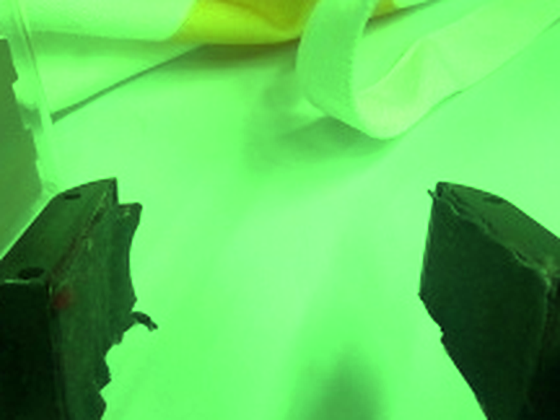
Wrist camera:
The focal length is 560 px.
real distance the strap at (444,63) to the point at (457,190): 98 mm
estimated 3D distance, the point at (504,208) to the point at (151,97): 108 mm
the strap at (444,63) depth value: 182 mm
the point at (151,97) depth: 164 mm
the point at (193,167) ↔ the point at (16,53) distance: 58 mm
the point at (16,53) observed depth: 101 mm
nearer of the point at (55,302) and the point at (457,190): the point at (55,302)
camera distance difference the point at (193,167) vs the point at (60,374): 85 mm
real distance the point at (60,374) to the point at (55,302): 9 mm
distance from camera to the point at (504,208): 91 mm
